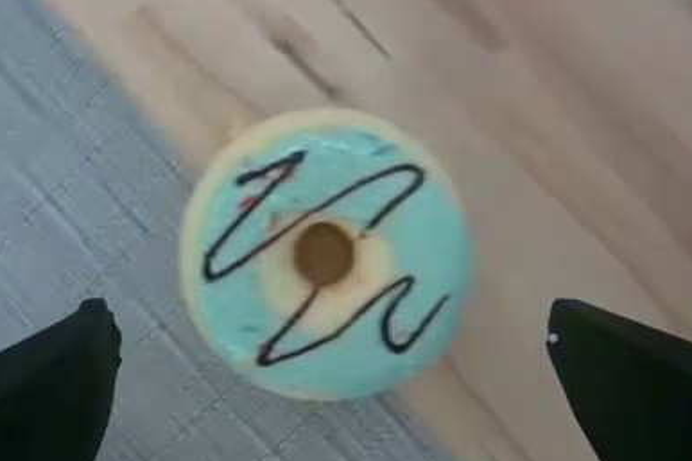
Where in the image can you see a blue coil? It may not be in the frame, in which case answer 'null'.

null

